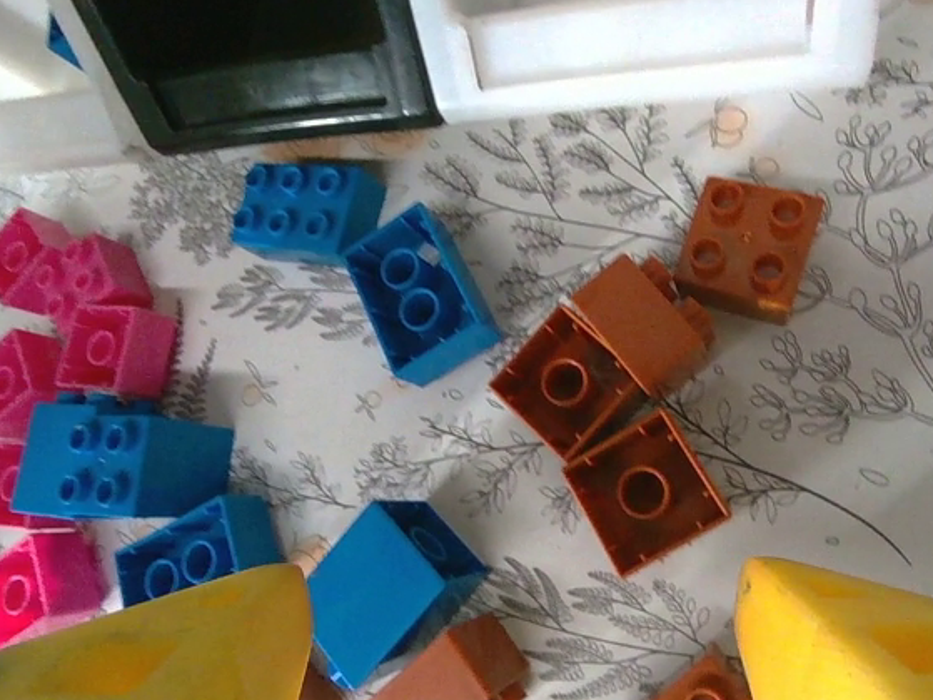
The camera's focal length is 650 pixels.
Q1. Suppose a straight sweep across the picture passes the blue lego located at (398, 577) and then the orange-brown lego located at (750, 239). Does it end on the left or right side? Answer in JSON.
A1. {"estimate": "right"}

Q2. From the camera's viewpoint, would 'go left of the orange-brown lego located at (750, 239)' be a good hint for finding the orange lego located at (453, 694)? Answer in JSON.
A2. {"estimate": "yes"}

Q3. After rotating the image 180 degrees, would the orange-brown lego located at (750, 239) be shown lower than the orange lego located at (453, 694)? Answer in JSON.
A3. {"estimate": "yes"}

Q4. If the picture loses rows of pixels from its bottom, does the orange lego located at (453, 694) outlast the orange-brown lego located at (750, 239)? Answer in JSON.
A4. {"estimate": "no"}

